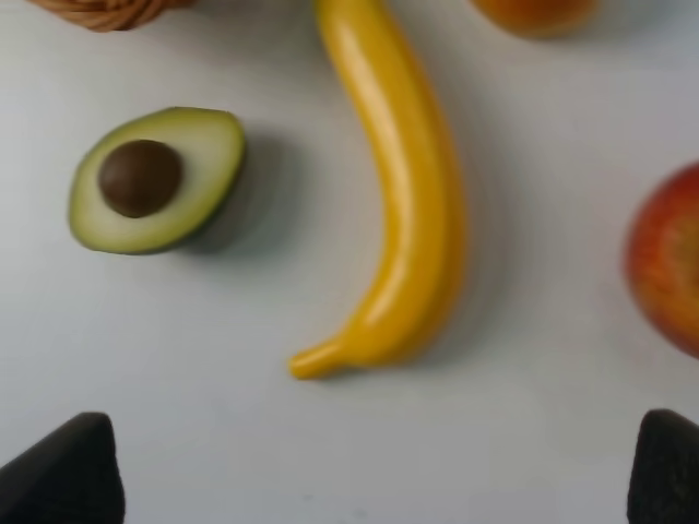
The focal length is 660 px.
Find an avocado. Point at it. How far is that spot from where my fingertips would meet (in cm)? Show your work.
Where the fingertips would meet: pixel (374, 435), depth ≈ 12.0 cm
Avocado: pixel (160, 180), depth ≈ 29.6 cm
Forward = object depth − fingertip depth = 29.6 − 12.0 = 17.6 cm
Right of the fingertips ≈ -8.9 cm
Down from the fingertips ≈ -6.9 cm
Total distance = √(forward² + right² + down²) = √(17.6² + (-8.9)² + (-6.9)²) = 20.9 cm
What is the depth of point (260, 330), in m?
0.328
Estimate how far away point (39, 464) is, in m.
0.097
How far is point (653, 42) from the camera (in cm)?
30.0
